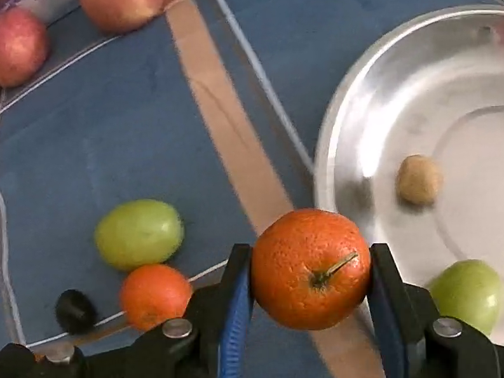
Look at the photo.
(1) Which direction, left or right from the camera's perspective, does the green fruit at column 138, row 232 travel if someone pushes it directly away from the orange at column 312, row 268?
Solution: Left.
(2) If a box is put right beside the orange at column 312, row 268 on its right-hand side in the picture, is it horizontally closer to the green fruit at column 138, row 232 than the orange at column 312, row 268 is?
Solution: No.
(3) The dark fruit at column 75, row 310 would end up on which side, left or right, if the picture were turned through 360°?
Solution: Left.
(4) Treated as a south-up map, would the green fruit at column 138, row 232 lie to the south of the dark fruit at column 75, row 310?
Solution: Yes.
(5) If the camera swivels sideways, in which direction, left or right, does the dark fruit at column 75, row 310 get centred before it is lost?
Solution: Left.
